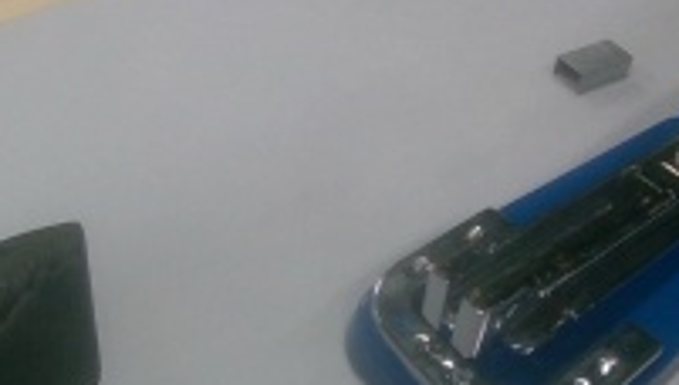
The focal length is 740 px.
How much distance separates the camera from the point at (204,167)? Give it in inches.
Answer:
Approximately 8.4 in.
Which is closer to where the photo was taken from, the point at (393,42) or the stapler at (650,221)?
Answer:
The stapler at (650,221).
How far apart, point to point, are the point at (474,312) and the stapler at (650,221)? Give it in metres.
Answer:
Approximately 0.055 m.
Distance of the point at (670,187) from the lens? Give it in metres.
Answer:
Approximately 0.170 m.
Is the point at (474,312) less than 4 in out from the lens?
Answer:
No.
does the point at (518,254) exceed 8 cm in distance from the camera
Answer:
Yes.
